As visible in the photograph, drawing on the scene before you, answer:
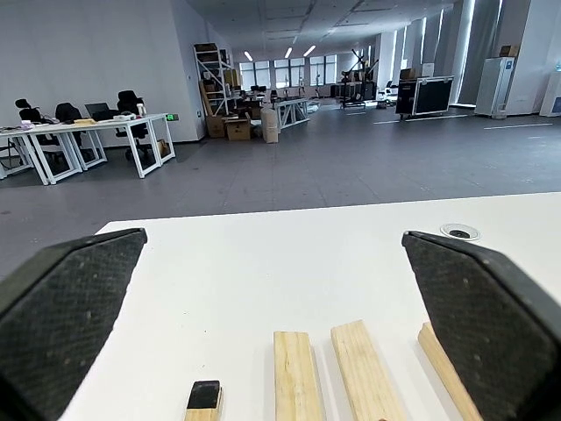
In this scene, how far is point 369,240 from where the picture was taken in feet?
1.502

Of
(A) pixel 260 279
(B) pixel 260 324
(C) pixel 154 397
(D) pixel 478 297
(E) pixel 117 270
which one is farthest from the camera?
(A) pixel 260 279

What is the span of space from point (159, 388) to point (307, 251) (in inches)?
10.71

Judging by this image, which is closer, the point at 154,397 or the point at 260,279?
the point at 154,397

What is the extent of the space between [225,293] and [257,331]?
8.4cm

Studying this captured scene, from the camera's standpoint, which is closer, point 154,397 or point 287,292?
point 154,397

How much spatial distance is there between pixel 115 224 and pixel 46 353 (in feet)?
2.097

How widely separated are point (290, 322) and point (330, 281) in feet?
0.292

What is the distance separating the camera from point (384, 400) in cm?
21.3

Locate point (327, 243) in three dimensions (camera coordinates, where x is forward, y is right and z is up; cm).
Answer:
(45.9, 8.1, -3.2)

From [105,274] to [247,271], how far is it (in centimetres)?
33.8

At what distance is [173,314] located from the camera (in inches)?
13.44

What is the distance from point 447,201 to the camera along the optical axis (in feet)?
1.864

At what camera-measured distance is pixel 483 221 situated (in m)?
0.487

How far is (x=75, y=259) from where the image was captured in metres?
0.064

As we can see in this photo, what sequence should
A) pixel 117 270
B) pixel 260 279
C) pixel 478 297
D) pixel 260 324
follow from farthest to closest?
pixel 260 279
pixel 260 324
pixel 117 270
pixel 478 297

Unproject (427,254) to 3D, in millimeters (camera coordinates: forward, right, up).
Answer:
(82, 45, -9)

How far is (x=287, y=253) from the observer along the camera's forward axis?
44.1cm

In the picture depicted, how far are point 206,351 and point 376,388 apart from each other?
0.174 metres

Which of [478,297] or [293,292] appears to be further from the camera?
[293,292]

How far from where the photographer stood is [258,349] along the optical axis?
28.5 centimetres

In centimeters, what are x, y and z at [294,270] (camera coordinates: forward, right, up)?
(40.1, 2.0, -7.0)

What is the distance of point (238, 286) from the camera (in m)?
0.380
